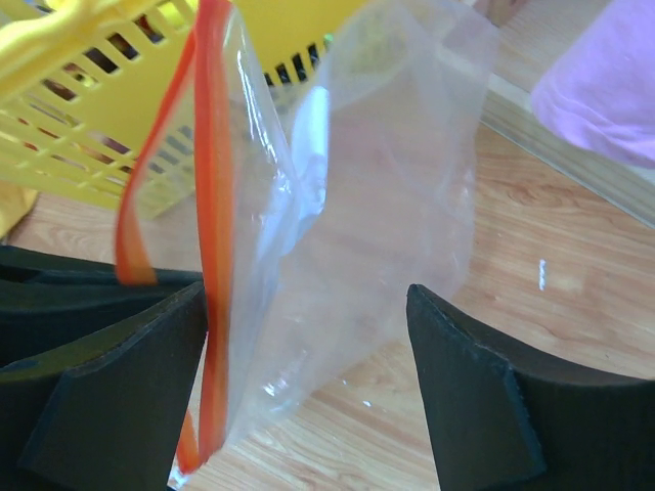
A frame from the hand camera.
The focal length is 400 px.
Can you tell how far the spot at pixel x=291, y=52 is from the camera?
Roughly 12.2in.
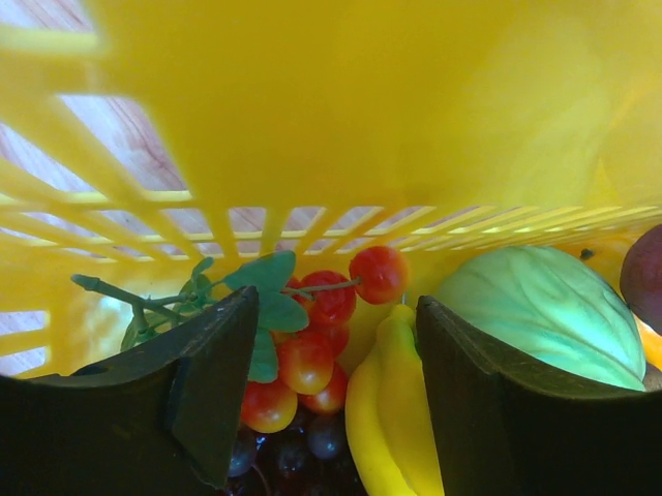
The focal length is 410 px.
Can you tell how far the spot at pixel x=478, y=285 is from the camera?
Roughly 7.3in.
